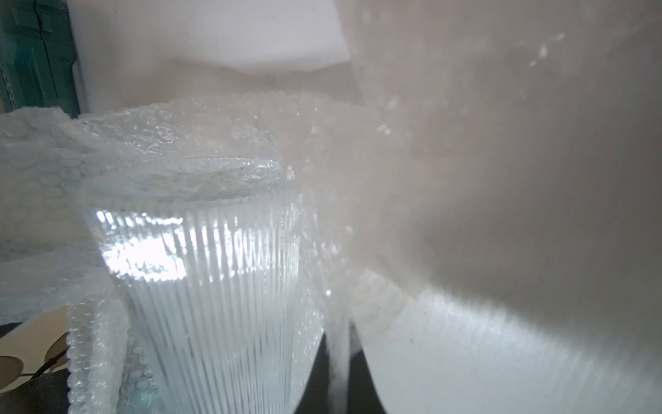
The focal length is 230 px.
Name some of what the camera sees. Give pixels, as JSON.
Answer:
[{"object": "vase", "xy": [215, 286]}]

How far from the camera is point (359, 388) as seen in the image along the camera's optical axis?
2.48 inches

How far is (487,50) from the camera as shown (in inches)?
3.14

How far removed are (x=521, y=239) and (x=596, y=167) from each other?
0.030 metres

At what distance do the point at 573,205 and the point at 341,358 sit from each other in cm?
9.0

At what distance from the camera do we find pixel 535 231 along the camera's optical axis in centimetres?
8.5

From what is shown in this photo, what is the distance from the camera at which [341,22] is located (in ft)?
0.335

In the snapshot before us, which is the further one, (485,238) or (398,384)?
(398,384)

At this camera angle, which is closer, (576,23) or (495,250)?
(576,23)

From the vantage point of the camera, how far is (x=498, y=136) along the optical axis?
8.4 centimetres

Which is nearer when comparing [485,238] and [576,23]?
[576,23]

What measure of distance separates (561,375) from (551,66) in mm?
106

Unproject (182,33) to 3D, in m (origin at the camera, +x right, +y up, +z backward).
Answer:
(-0.106, 0.112, -0.162)

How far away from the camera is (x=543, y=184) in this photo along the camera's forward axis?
0.080m

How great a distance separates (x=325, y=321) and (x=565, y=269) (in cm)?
12.2

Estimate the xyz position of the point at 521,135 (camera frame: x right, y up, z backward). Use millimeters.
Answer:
(65, 22, -80)

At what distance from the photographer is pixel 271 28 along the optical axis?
0.401 ft

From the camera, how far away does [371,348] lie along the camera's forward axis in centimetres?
13.5
